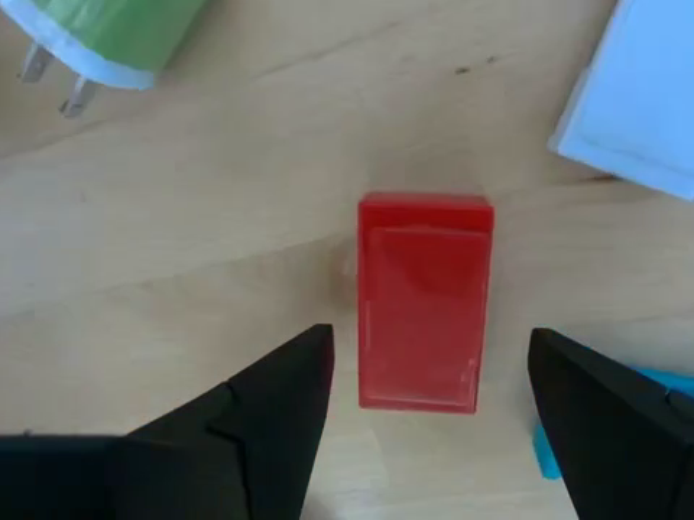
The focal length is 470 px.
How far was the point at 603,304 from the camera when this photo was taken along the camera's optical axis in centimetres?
13.2

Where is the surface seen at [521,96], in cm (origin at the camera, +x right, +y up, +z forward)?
(4.5, 4.3, 11.9)

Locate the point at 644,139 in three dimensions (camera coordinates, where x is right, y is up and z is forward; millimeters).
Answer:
(67, 27, 100)

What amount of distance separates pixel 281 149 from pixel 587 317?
10.2 centimetres

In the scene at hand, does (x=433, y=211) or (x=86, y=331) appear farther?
(x=86, y=331)

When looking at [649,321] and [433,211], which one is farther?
[649,321]

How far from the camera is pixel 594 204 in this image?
12.4 cm

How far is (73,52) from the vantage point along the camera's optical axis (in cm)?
11.0

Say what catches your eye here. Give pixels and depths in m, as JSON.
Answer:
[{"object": "red block", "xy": [421, 301], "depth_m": 0.112}]

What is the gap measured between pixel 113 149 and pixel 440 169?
9.5cm

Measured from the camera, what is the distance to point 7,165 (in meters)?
0.150

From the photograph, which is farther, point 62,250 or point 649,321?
point 62,250

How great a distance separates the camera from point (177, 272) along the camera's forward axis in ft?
0.499

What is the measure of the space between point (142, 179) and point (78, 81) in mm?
30

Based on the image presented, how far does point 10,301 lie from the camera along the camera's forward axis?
0.545 ft

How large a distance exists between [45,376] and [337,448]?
4.23 inches

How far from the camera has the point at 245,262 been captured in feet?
0.482

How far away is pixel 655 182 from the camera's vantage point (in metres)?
0.103
